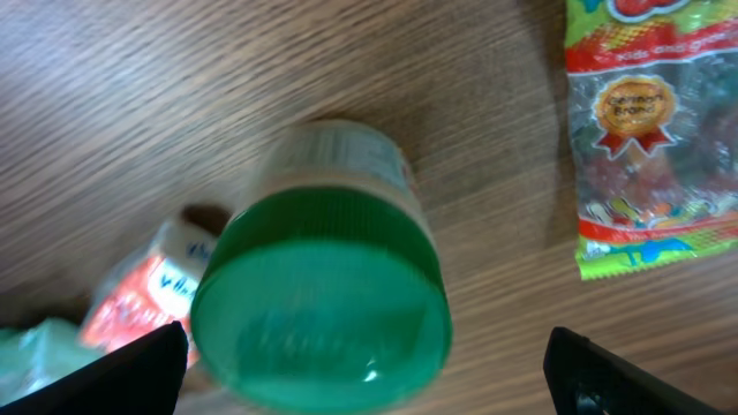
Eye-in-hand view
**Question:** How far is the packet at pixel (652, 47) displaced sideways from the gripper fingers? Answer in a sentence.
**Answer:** Laterally, the packet at pixel (652, 47) lies away from the gripper tips by 93 mm right.

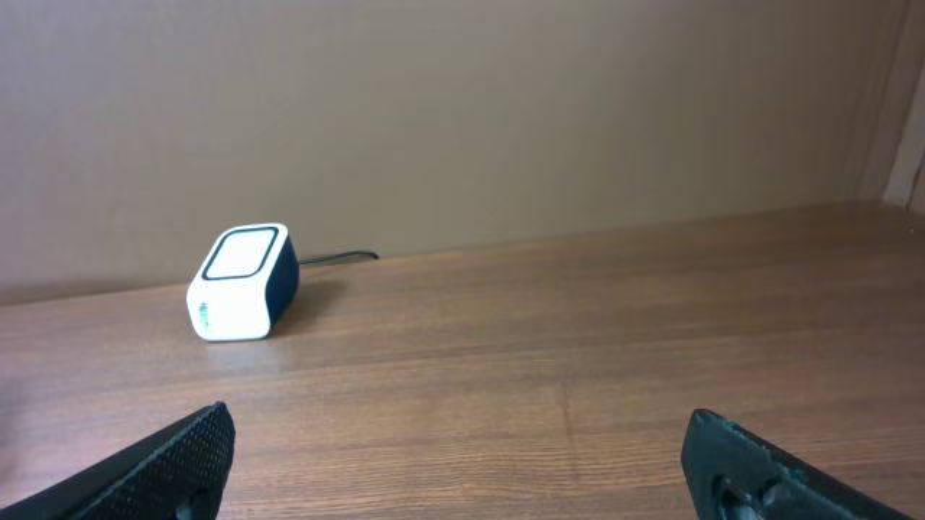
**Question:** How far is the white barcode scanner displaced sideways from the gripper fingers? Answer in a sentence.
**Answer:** Laterally, the white barcode scanner lies away from the gripper tips by 220 mm left.

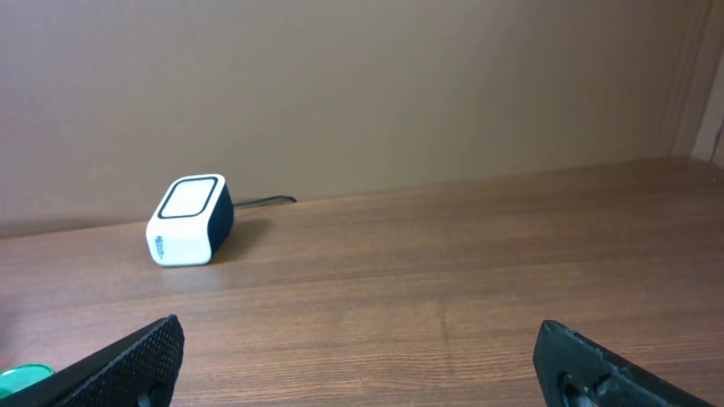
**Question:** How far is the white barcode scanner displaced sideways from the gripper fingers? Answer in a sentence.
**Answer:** Laterally, the white barcode scanner lies away from the gripper tips by 220 mm left.

